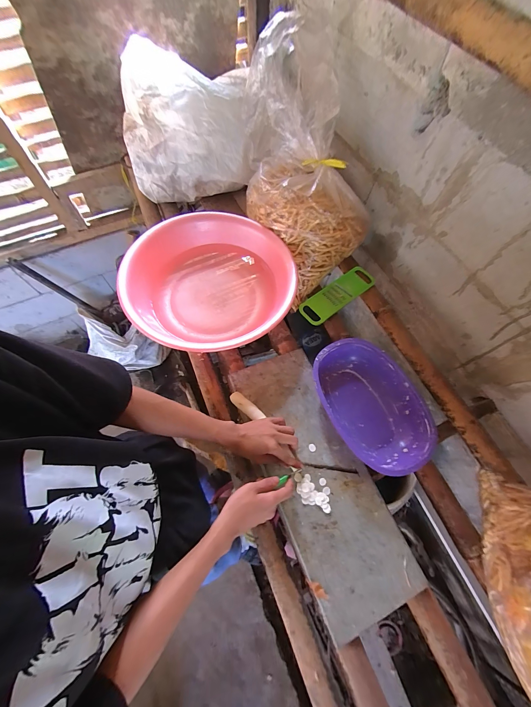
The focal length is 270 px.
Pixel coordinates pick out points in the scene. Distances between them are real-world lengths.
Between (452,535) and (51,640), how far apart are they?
68.3 cm

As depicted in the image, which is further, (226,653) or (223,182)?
(226,653)

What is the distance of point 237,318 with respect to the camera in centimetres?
70.0

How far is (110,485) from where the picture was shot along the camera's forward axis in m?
0.343

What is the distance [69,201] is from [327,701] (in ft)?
5.231

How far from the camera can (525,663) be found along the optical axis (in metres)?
0.406

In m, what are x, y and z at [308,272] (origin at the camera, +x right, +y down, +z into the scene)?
(0.118, -0.221, 0.745)

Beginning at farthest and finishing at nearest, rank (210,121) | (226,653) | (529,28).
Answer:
(226,653) > (210,121) > (529,28)

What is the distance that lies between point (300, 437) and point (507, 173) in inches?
25.78

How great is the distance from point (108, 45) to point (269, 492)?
1.296 m

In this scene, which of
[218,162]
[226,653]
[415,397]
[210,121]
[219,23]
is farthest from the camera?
[226,653]

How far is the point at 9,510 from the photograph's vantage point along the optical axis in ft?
0.708

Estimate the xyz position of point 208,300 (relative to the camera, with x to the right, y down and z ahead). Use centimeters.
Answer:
(-15.3, -14.0, 72.5)

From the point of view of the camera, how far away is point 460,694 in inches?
18.54

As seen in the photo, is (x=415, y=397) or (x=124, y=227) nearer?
(x=415, y=397)

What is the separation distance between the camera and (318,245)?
70.8 cm

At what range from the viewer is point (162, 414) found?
0.479 meters

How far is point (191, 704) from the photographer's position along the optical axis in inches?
42.45

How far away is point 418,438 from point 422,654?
1.298 meters

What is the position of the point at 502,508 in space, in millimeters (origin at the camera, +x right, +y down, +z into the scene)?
(474, 310, 545)

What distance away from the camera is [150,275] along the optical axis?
751 mm

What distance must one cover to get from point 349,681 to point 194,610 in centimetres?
100.3

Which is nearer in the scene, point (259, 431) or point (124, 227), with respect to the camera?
point (259, 431)
